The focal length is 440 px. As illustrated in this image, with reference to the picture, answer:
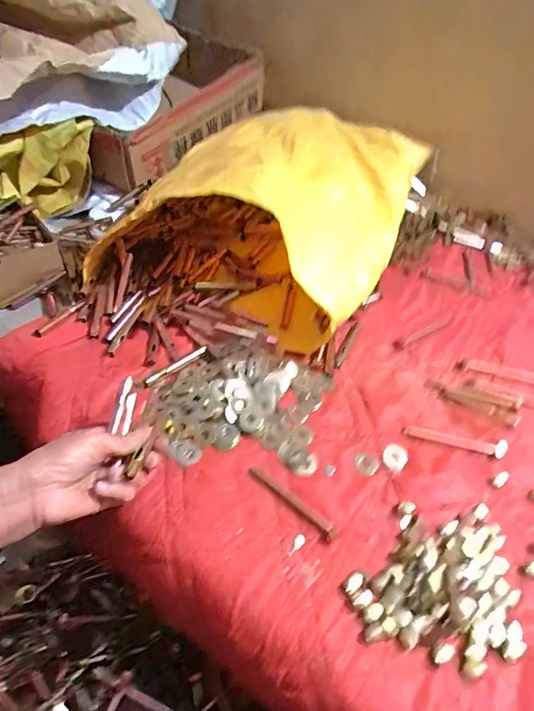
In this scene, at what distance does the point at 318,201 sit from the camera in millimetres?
653

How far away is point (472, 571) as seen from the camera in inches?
14.97

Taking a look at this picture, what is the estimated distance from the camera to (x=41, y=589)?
69.3 cm

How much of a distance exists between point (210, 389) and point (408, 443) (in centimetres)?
22.9

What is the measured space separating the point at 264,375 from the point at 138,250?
0.286m

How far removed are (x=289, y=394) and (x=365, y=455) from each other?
0.357ft

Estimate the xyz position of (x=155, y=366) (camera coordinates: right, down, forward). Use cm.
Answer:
(-13.4, 1.4, 53.0)

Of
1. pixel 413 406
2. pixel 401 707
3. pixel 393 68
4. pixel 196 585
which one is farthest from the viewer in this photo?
pixel 393 68

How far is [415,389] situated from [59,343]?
1.466 feet

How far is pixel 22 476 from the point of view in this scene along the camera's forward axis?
1.131 ft

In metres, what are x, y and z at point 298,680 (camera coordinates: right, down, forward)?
(0.024, 0.249, 0.337)

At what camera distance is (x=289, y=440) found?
1.559 feet

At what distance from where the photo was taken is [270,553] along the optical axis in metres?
0.394

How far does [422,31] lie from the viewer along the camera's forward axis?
1318 mm

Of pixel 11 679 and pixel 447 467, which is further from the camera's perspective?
pixel 11 679

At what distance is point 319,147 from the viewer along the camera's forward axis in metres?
0.760

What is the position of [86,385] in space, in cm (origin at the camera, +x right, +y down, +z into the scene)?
(-20.9, 3.5, 51.0)

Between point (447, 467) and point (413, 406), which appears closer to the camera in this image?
point (447, 467)

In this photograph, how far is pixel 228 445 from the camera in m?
0.469

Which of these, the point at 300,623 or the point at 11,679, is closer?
the point at 300,623

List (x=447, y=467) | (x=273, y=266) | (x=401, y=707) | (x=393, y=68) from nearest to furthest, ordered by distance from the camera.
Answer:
(x=401, y=707) < (x=447, y=467) < (x=273, y=266) < (x=393, y=68)

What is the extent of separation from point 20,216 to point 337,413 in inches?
20.92

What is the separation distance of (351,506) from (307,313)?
0.261 metres
